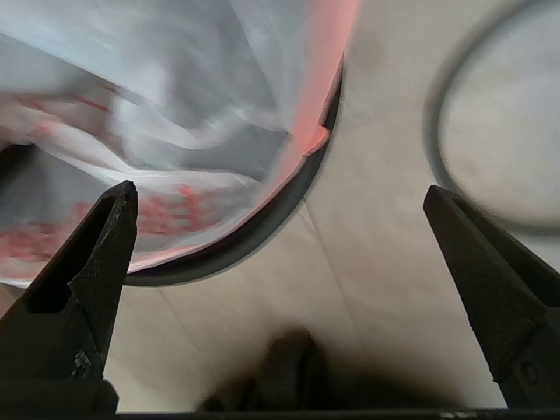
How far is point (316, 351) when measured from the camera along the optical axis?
613mm

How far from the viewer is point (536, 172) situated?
42.2 cm

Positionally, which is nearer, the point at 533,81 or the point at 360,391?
the point at 533,81

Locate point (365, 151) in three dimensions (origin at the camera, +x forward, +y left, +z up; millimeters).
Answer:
(454, -101, 69)

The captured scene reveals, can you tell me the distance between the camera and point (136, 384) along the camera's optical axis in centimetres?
80.0

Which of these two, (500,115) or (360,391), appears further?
(360,391)

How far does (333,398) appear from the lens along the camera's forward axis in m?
0.64

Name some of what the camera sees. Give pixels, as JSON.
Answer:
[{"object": "hoop", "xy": [433, 122]}, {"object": "new bag", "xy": [160, 135]}]

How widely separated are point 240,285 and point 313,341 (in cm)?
15.4

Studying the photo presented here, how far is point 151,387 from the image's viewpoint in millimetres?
789

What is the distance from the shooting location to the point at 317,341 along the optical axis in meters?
0.62

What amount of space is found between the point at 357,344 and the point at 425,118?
0.36 meters

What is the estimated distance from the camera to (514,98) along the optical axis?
394mm

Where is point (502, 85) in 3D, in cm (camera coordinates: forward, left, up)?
(39.1, -22.4, 12.6)

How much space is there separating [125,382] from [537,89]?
893 millimetres

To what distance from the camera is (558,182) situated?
0.42m

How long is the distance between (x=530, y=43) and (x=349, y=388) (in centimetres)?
55.5

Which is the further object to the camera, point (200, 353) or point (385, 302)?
point (200, 353)
